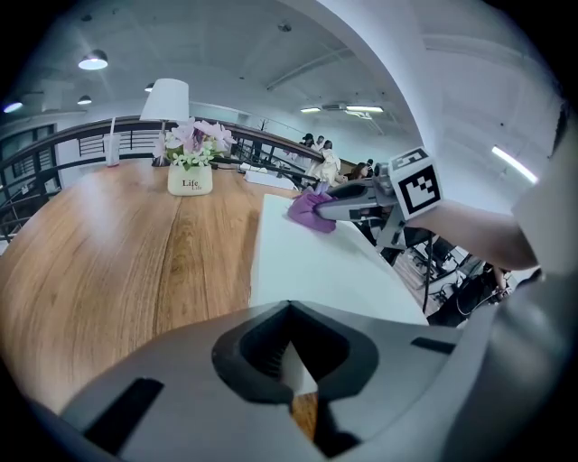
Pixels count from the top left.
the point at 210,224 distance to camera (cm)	25
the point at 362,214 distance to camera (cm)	20
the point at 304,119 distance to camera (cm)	444
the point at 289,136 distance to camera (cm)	465
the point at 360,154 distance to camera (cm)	381
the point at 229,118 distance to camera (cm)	397
